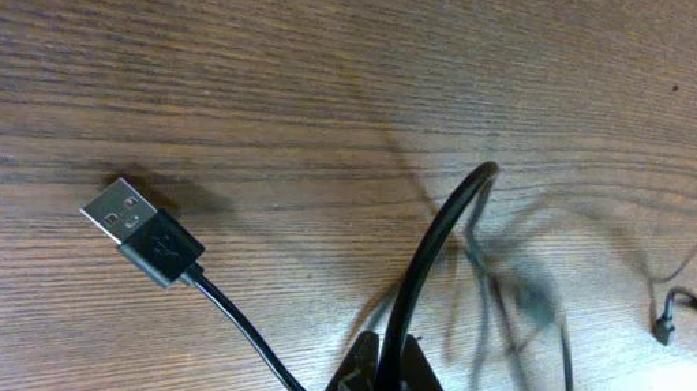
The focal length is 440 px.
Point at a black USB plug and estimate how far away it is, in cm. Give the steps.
Position in the image: (160, 247)
Edges: (99, 193), (194, 277)
Span in the image = √((194 − 99)² + (277 − 193)²) = 127 px
Physical span ≈ 3.4 cm
Depth = focal length × physical span ÷ span in the image = 440 × 3.4 ÷ 127 = 11.8 cm
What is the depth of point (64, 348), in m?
0.127
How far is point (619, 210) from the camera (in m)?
0.230
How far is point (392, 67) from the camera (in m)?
0.137
